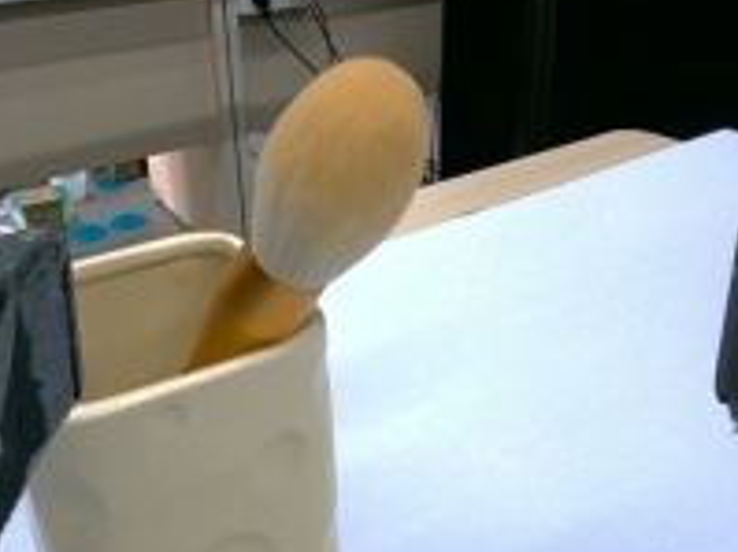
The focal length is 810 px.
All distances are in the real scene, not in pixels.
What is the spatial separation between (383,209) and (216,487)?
0.082m

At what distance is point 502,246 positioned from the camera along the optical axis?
50.0 cm

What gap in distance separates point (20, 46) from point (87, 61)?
12.8 centimetres

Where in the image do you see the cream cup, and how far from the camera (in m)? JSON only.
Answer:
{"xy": [190, 472], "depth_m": 0.198}

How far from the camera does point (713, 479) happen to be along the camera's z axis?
0.318 metres

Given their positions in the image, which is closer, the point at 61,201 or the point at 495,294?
the point at 495,294

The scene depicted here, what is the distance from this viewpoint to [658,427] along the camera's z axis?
0.346 meters

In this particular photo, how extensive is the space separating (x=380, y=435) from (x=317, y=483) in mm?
116

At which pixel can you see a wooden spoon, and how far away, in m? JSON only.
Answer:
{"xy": [320, 201], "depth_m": 0.176}

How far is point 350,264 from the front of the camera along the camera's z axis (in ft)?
0.628

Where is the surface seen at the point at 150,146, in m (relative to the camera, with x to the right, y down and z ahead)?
(-0.464, -0.275, 1.670)

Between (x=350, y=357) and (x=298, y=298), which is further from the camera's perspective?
(x=350, y=357)

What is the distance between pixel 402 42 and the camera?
1900 mm

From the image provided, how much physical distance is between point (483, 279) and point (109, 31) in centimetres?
128.0

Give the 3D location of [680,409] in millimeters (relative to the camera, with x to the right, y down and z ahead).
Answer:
(133, 57, 356)

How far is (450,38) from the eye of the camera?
1462 millimetres

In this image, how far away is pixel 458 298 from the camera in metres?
0.445

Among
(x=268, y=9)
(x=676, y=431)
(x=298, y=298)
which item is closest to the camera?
(x=298, y=298)

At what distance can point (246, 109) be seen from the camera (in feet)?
5.707
